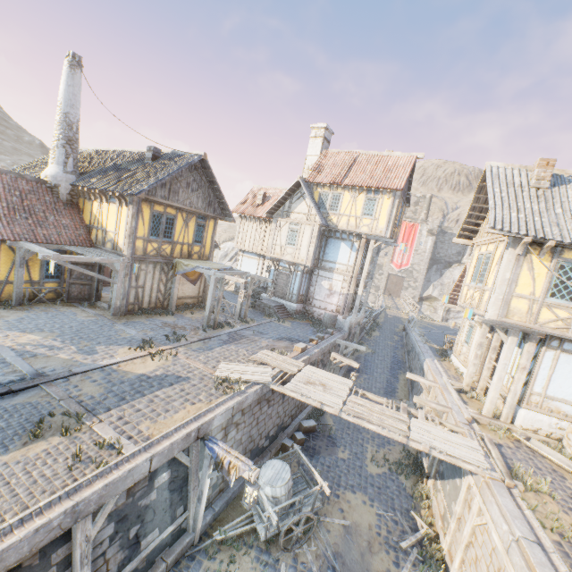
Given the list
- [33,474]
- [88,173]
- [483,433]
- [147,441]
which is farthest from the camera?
[88,173]

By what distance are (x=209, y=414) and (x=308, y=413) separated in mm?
7992

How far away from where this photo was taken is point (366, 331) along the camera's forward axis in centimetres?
2778

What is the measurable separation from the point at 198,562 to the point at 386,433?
6.10 m

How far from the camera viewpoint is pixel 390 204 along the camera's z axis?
730 inches

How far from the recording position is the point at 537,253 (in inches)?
384

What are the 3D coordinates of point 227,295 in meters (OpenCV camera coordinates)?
(-4.95, 0.79, 24.20)

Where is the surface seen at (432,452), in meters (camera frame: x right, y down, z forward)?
(4.26, 4.86, 8.34)

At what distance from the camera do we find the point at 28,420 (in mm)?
6551

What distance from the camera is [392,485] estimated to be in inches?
446

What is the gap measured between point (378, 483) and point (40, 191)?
20.3m

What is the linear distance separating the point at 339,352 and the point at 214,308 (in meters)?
8.62

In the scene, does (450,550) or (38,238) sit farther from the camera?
(38,238)

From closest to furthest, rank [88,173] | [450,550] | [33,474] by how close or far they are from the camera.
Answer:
[33,474]
[450,550]
[88,173]

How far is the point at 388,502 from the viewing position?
34.3 ft

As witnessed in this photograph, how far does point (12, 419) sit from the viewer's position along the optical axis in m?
6.48

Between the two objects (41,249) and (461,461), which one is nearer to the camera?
(461,461)

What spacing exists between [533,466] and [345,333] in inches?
458

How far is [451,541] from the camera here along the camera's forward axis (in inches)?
343

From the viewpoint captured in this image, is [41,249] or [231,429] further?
[41,249]

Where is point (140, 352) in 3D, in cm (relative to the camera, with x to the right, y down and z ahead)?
(-546, 250, 1074)

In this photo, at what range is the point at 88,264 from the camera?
14.6m

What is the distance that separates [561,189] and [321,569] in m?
14.8
